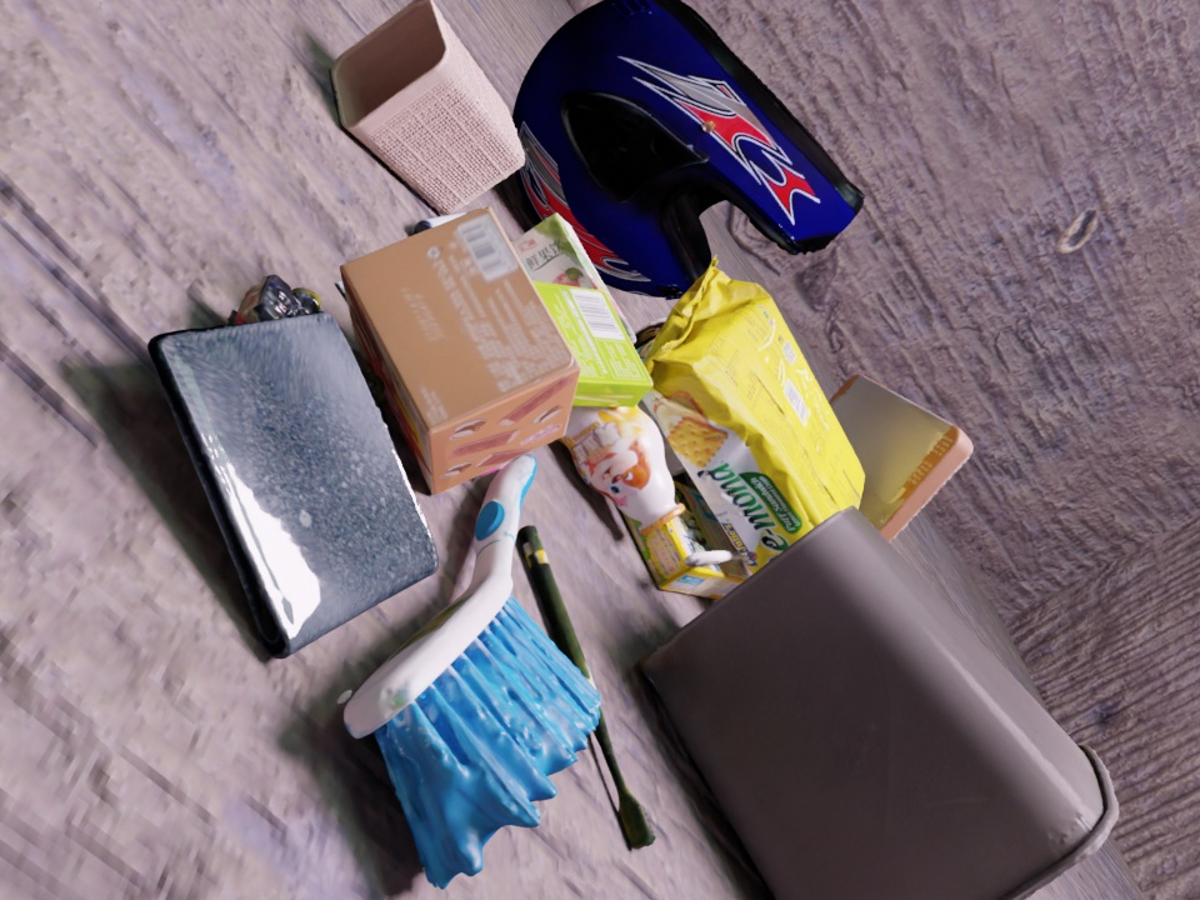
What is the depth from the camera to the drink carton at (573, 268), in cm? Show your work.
Edges: (557, 214), (625, 328)
Real span across the line of sight ≈ 10.9 cm
Span in the image = √((625 - 557)² + (328 - 214)²) = 133 px
Focal length ≈ 1150 px
Distance from the camera = focal length × real span / span in the image = 1150 × 10.9 / 133 = 94.2 cm
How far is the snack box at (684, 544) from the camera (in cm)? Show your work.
Edges: (676, 483), (736, 586)
Real span across the line of sight ≈ 9.0 cm
Span in the image = √((736 - 676)² + (586 - 483)²) = 119 px
Distance from the camera = focal length × real span / span in the image = 1150 × 9.0 / 119 = 87.0 cm
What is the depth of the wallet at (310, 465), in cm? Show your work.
Edges: (190, 329), (312, 642)
Real span across the line of sight ≈ 12.8 cm
Span in the image = √((312 - 190)² + (642 - 329)²) = 336 px
Distance from the camera = focal length × real span / span in the image = 1150 × 12.8 / 336 = 43.8 cm
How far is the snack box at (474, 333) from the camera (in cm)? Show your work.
Edges: (407, 236), (512, 460)
Real span across the line of sight ≈ 12.0 cm
Span in the image = √((512 - 407)² + (460 - 236)²) = 247 px
Distance from the camera = focal length × real span / span in the image = 1150 × 12.0 / 247 = 55.9 cm
